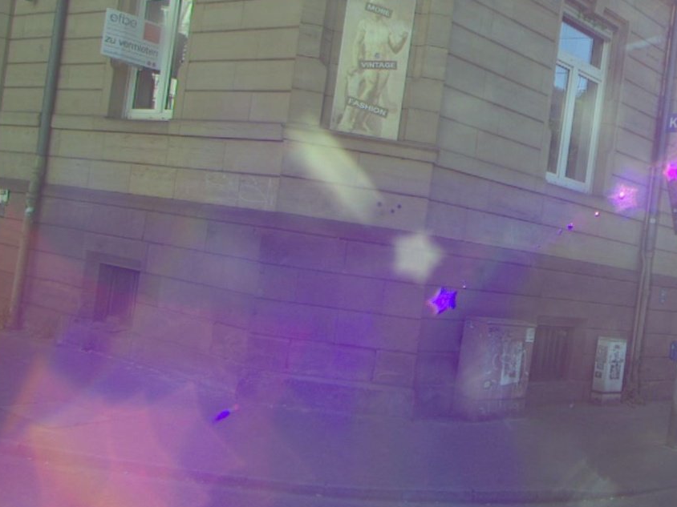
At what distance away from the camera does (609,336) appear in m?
9.47

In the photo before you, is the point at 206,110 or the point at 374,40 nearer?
the point at 374,40

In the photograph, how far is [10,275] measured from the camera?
35.3 ft

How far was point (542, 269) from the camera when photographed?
8.72m

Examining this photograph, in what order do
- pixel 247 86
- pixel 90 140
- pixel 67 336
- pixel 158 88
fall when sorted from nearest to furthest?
pixel 247 86, pixel 67 336, pixel 90 140, pixel 158 88

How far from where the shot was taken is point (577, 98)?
941 cm

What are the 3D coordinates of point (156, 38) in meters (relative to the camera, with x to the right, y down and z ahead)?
(-1.99, -2.37, 9.75)

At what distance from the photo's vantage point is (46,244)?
10.4 metres

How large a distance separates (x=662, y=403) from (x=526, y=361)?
2410 mm

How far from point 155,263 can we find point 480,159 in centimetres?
361

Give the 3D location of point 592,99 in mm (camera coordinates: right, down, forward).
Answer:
(3307, -1958, 9982)

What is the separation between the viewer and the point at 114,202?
9.56 m

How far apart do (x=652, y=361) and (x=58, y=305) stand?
292 inches

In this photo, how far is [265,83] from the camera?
811cm

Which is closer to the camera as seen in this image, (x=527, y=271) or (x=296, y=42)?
(x=296, y=42)

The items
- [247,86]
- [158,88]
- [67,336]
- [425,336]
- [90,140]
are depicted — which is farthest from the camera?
[158,88]

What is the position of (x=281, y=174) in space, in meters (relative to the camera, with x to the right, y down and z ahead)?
(-0.50, -0.73, 7.87)

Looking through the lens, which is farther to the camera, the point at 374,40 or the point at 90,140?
the point at 90,140

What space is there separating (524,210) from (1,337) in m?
5.50

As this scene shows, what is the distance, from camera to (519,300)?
8518mm

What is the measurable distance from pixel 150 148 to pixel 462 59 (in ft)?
11.9

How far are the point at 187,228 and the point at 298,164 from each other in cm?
163

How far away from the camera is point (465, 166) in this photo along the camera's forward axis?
26.2 ft
